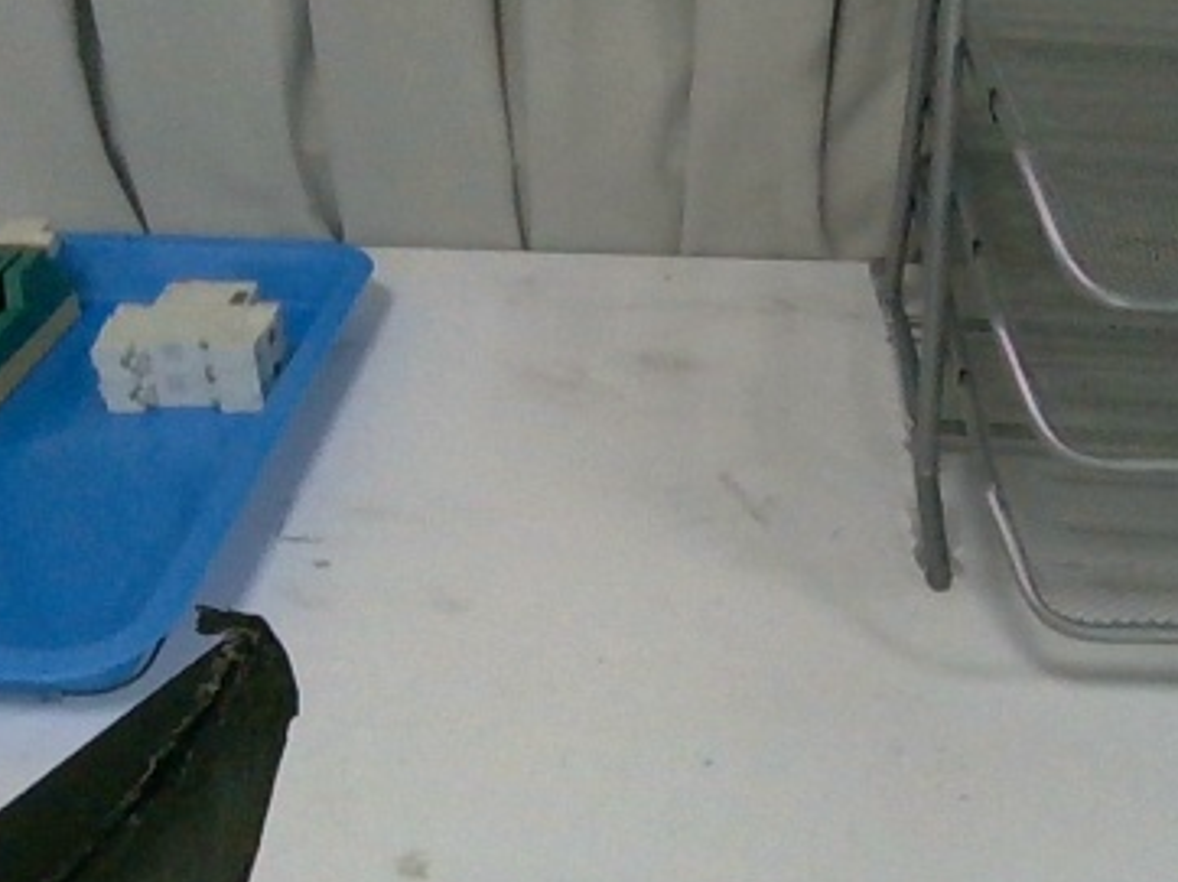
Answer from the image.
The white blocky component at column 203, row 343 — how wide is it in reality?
84 mm.
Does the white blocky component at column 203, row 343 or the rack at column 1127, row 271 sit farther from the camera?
The white blocky component.
